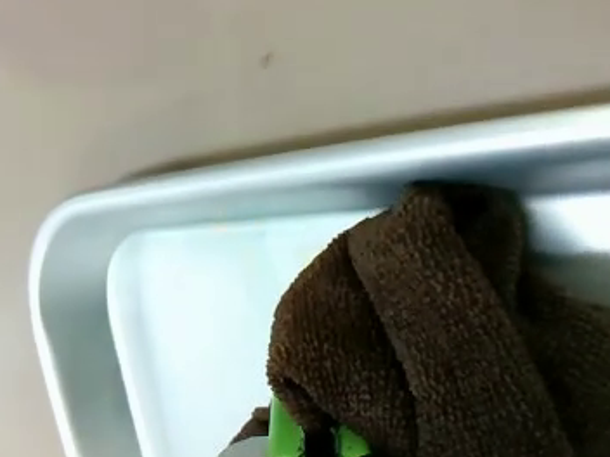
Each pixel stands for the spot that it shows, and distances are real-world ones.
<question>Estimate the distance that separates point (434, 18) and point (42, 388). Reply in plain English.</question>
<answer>The distance from point (434, 18) to point (42, 388) is 24.8 centimeters.</answer>
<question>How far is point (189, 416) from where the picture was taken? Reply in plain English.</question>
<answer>Point (189, 416) appears at a camera distance of 21.4 centimeters.</answer>
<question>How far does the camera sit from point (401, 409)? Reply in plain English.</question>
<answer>The distance from the camera to point (401, 409) comes out to 10.5 centimeters.</answer>
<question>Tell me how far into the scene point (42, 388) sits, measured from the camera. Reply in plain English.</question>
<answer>The distance between the lens and point (42, 388) is 28.2 centimeters.</answer>
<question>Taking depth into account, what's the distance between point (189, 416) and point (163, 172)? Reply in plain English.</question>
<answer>The direct distance between point (189, 416) and point (163, 172) works out to 8.6 centimeters.</answer>
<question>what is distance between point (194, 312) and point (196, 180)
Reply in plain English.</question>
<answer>The distance separating point (194, 312) and point (196, 180) is roughly 5.9 centimeters.</answer>
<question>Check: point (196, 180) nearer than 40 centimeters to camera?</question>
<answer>Yep.</answer>
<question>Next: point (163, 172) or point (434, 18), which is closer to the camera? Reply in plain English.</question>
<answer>Of point (163, 172) and point (434, 18), nearest the camera position is point (434, 18).</answer>
